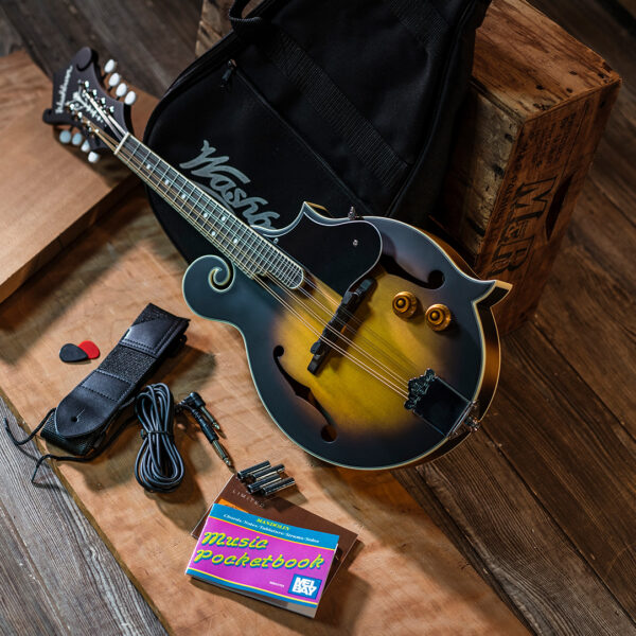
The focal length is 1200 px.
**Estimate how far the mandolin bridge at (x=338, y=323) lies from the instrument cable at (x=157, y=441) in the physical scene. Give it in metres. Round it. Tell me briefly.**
Just about 0.3 m.

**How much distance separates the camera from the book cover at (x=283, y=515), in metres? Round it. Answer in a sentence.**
The book cover at (x=283, y=515) sits about 1.4 m away.

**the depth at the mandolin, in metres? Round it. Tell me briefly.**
Around 1.4 m.

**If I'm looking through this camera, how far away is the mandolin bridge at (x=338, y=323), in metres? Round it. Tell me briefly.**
1.4 m from the camera.

